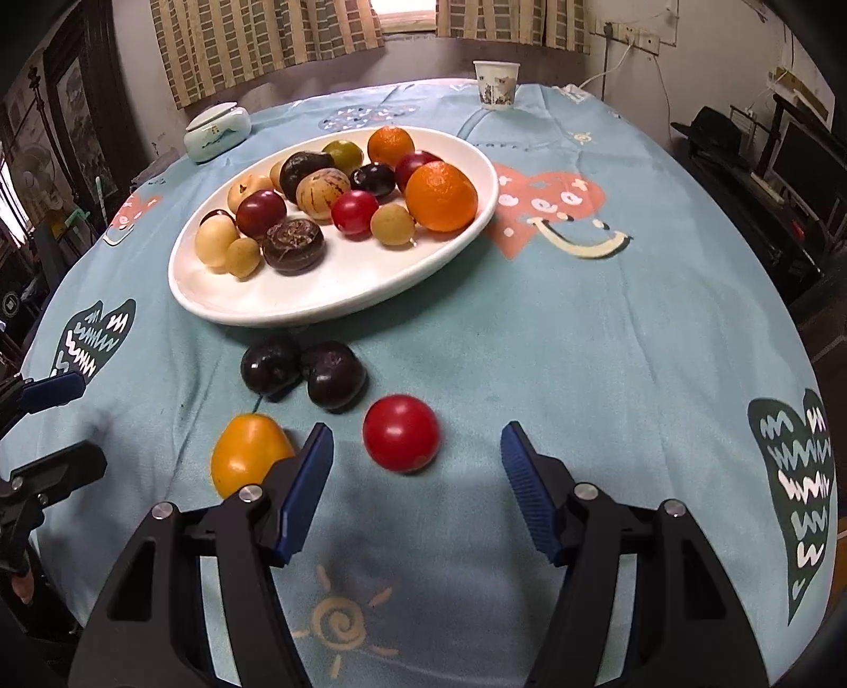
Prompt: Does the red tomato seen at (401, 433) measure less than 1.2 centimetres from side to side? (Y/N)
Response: N

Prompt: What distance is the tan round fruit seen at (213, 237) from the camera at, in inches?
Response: 7.4 inches

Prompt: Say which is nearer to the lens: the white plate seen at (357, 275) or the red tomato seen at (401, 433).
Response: the red tomato

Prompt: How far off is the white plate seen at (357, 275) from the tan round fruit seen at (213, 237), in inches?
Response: 4.5 inches

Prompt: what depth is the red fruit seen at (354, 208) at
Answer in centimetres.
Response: 19.4 centimetres

